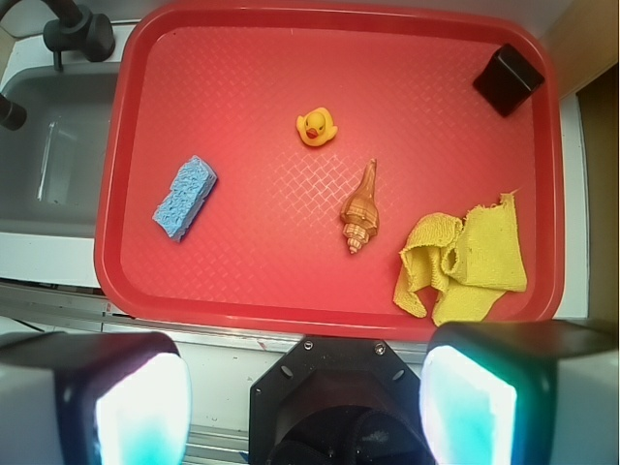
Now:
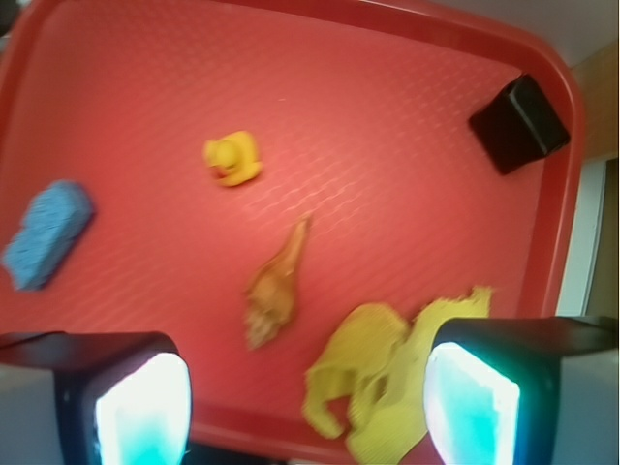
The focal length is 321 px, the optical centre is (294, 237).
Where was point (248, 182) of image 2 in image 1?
[329, 142]
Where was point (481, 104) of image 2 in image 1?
[479, 71]
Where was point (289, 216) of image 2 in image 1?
[360, 162]
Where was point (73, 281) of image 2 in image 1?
[207, 230]
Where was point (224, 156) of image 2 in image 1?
[316, 120]
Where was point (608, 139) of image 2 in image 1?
[571, 77]
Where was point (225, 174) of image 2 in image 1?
[316, 135]
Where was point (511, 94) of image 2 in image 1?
[499, 56]
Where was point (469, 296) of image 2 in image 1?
[499, 203]
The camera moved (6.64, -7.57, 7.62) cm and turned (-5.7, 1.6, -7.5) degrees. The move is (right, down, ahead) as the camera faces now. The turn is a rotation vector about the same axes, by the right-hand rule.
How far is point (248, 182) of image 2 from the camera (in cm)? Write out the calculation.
Match in image 1: (329, 142)
Lens distortion: small
With the camera's turn undone = (329, 142) rotated by (5.7, -1.6, 7.5) degrees = (336, 112)
Disparity in x = 336 - 248 = 88 px
Pixels from centre = 336 - 294 = 42 px
Depth = (focal length * move right - pixels from centre * move ahead) / disparity = (321 * 6.64 - 42 * 7.62) / 88 = (2131.44 - 320.04) / 88 = 1811.4 / 88 = 20.6 cm
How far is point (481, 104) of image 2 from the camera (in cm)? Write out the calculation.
Match in image 1: (479, 71)
Lens distortion: too large to triangulate
Estimated depth ~ 21.5 cm
